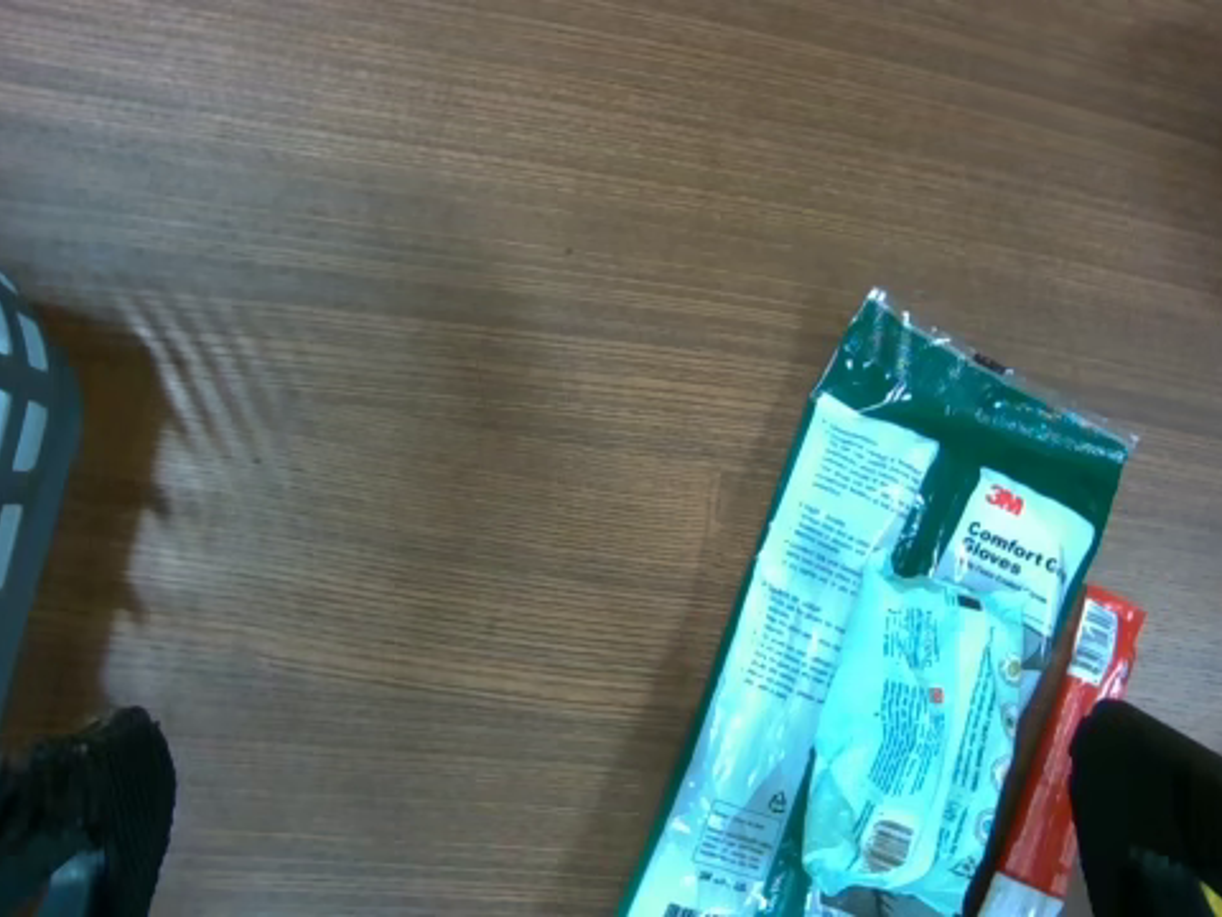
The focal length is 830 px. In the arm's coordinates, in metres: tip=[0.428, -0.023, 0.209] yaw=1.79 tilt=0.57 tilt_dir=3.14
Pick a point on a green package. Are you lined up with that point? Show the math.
Green package: pixel (953, 472)
Spot straight below the gripper: (554, 607)
Error right in the picture ≈ 0.154 m
Error up in the picture ≈ 0.054 m
Picture right, in the arm's axes = (cos(yaw), sin(yaw)) = (cos(1.79), sin(1.79)) = (-0.217, 0.976)
Picture up, in the arm's axes = (-sin(yaw), cos(yaw)) = (-0.976, -0.217)
Move = error right × picture right + error up × picture up = 0.154 × (-0.217, 0.976) + 0.054 × (-0.976, -0.217) = (-0.086, 0.139) m
Target = tip + move = (0.428, -0.023) + (-0.086, 0.139) = (0.342, 0.116) m
Length of the move = √((-0.086)² + 0.139²) = 0.163 m
Lined up (within 0.02 m)? 0.163 ≥ 0.02, so no
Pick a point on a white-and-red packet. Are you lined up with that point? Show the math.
White-and-red packet: pixel (1106, 645)
Spot straight below the gripper: (554, 607)
Error right in the picture ≈ 0.226 m
Error up in the picture ≈ -0.015 m
Picture right, in the arm's axes = (cos(yaw), sin(yaw)) = (cos(1.79), sin(1.79)) = (-0.217, 0.976)
Picture up, in the arm's axes = (-sin(yaw), cos(yaw)) = (-0.976, -0.217)
Move = error right × picture right + error up × picture up = 0.226 × (-0.217, 0.976) + (-0.015) × (-0.976, -0.217) = (-0.034, 0.224) m
Target = tip + move = (0.428, -0.023) + (-0.034, 0.224) = (0.394, 0.201) m
Length of the move = √((-0.034)² + 0.224²) = 0.227 m
Lined up (within 0.02 m)? 0.227 ≥ 0.02, so no
